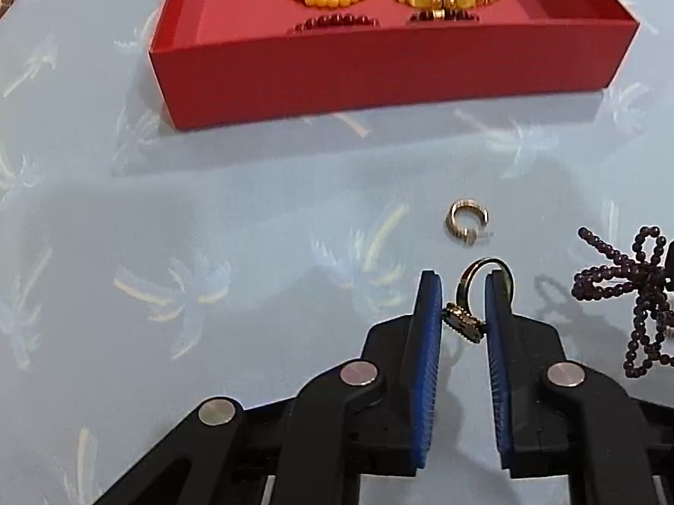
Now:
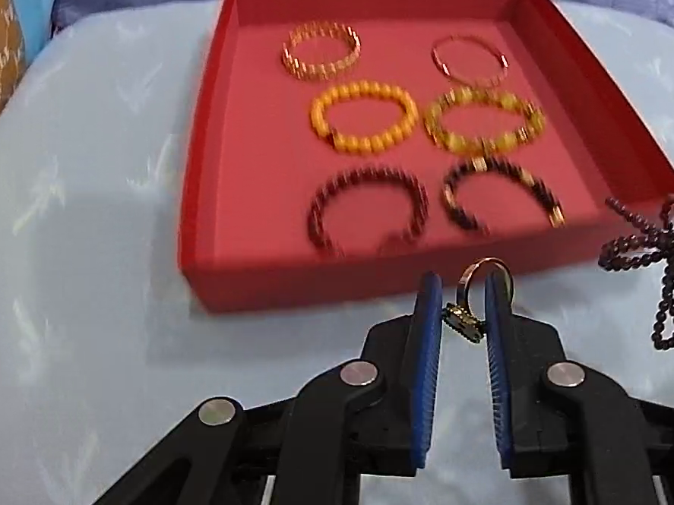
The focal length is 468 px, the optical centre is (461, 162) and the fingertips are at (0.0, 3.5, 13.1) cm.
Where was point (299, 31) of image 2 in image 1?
out of view
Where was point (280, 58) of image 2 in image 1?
out of view
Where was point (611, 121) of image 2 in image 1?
out of view
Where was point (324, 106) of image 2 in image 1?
out of view
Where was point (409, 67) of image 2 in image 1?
out of view
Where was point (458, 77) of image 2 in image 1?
out of view
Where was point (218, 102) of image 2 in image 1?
out of view
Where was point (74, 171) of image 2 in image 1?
[66, 44]
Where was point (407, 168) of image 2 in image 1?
[371, 15]
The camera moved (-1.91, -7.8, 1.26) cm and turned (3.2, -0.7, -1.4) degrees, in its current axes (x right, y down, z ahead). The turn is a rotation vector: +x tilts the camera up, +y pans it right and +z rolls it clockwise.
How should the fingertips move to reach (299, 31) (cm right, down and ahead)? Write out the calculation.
Same point in image 1: out of view, so can't triangulate
Depth ≈ 32.6 cm
Right of the camera ≈ -12.1 cm
Down from the camera ≈ -9.8 cm
Offset = (right, down, depth) - fingertips = (-12.1, -9.8, 32.6) - (0.0, 3.5, 13.1) = (-12.1, -13.3, 19.5) cm
Between the fingers? no
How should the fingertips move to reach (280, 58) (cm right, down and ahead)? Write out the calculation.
Same point in image 1: out of view, so can't triangulate
Depth ≈ 31.1 cm
Right of the camera ≈ -12.9 cm
Down from the camera ≈ -7.4 cm
Offset = (right, down, depth) - fingertips = (-12.9, -7.4, 31.1) - (0.0, 3.5, 13.1) = (-12.9, -10.9, 18.0) cm
Between the fingers? no
